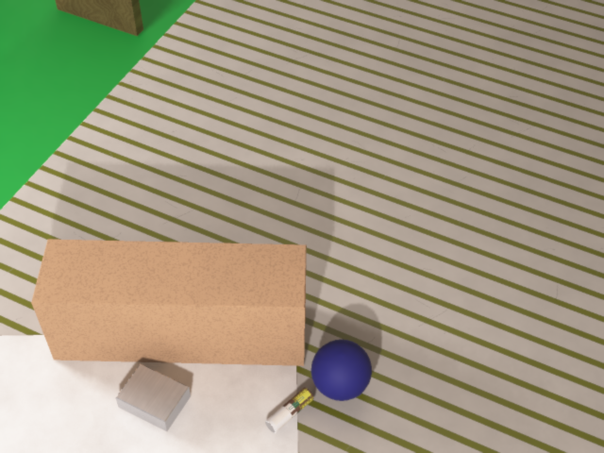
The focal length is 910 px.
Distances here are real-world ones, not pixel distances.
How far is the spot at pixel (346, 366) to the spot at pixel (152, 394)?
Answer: 7.2 inches
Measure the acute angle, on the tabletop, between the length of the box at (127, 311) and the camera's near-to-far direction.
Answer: 89 deg
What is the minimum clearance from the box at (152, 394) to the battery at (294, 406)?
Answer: 3.0 inches
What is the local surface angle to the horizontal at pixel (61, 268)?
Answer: 0 deg
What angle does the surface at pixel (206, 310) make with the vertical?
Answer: 1 deg
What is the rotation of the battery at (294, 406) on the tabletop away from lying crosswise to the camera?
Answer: 45 deg
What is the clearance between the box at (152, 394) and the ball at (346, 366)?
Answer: 4.5 inches
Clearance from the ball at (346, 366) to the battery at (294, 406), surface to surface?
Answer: 0.3 inches
